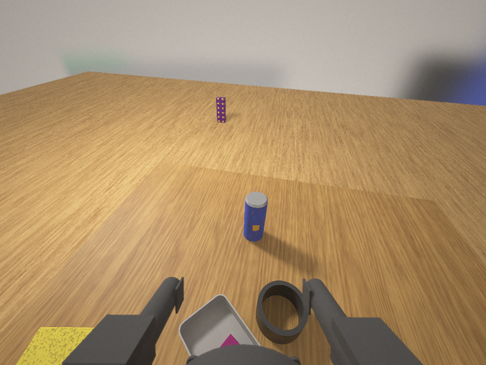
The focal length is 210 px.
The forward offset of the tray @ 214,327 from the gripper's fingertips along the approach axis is 0.231 m.
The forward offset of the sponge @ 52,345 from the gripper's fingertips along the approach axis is 0.180 m.
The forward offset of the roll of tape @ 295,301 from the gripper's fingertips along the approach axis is 0.256 m.
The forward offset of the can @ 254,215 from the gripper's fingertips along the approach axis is 0.330 m.
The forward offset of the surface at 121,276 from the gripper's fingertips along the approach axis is 0.306 m.
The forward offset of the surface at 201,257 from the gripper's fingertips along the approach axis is 0.351 m.
